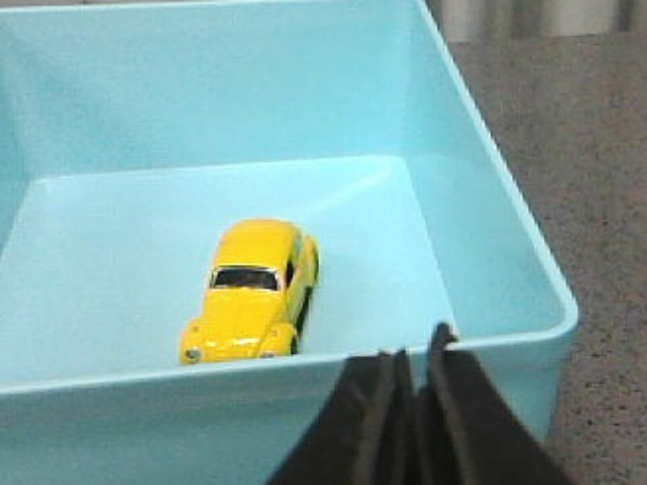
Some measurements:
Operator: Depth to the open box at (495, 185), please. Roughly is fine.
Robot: It's about 0.36 metres away.
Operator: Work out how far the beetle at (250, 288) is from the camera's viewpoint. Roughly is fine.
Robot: Approximately 0.42 metres.
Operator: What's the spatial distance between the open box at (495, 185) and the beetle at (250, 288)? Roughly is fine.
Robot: Looks like 0.12 metres.
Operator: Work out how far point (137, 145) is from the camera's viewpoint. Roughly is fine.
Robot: Point (137, 145) sits about 0.57 metres away.
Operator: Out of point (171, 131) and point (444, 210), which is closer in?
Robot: Point (444, 210), I think.
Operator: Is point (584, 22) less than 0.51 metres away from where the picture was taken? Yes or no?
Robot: No
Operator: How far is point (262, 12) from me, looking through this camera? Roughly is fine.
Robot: That's 0.53 metres.
